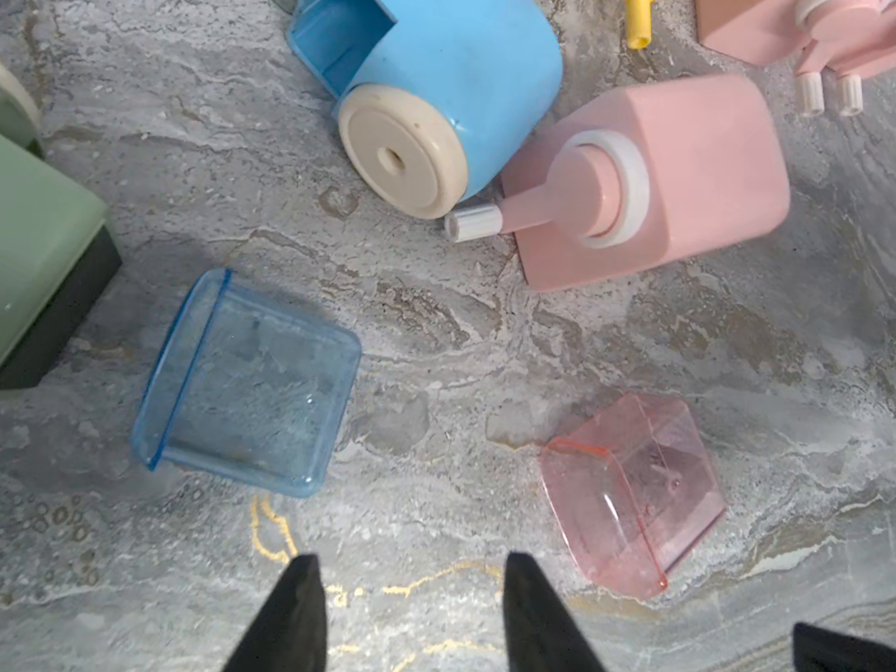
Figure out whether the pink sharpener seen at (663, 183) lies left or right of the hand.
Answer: right
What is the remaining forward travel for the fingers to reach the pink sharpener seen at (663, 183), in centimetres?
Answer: 9.3
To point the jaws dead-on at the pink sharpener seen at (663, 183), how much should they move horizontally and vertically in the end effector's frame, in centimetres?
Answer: 7.3 right; 3.7 up
